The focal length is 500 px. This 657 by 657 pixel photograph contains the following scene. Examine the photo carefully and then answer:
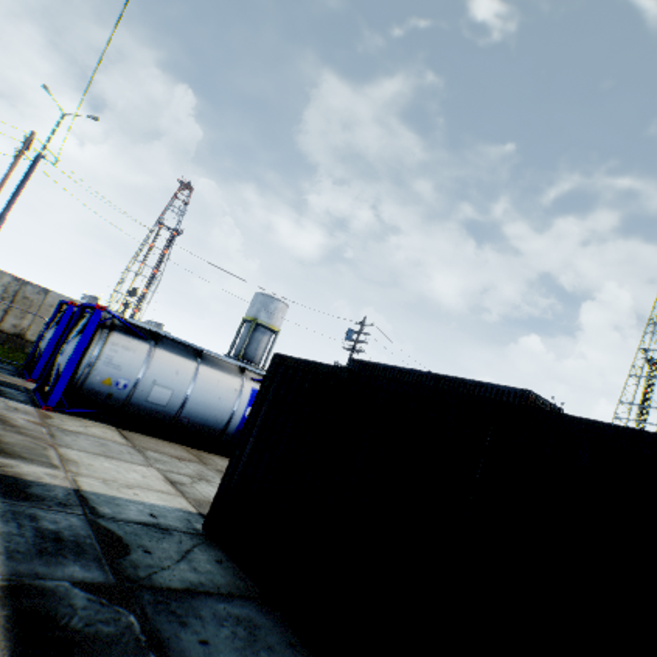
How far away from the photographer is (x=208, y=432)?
53.9 feet

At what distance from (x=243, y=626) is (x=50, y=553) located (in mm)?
2156

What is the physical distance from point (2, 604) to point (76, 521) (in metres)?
2.46

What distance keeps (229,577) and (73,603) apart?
7.36 feet

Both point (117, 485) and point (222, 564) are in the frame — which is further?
point (117, 485)

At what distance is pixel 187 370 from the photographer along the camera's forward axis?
15.8m

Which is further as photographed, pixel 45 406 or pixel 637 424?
pixel 637 424

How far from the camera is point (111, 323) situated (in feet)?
48.7

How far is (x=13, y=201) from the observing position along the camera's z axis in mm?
19544

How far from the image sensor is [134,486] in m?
9.39

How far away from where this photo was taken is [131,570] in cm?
588

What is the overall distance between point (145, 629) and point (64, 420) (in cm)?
998

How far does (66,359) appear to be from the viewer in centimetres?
1466

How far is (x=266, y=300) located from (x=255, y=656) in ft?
168

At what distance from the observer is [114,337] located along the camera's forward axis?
14698 mm

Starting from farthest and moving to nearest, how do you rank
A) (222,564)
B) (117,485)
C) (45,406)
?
(45,406)
(117,485)
(222,564)

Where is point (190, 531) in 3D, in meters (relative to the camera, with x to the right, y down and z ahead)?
(-2.05, 3.06, 7.95)

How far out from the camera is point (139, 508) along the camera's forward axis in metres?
8.22

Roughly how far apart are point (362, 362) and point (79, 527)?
21937mm

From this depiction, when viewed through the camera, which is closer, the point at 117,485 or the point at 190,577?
the point at 190,577

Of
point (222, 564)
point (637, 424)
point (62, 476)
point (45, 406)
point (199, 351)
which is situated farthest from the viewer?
point (637, 424)

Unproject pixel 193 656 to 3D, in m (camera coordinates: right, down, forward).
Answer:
(-1.14, 2.82, 4.58)

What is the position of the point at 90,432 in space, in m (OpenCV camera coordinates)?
(-5.76, 2.51, 13.00)
